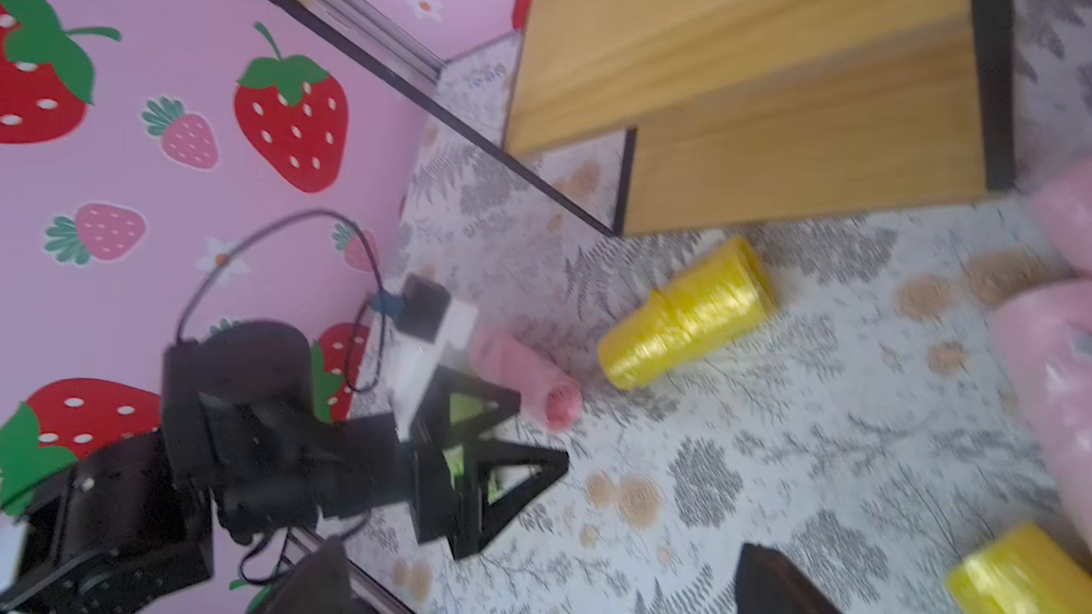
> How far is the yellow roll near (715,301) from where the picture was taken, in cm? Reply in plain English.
In camera coordinates, the yellow roll near (715,301) has a depth of 39.6 cm.
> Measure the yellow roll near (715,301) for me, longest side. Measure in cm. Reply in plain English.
The longest visible dimension of the yellow roll near (715,301) is 14.5 cm.
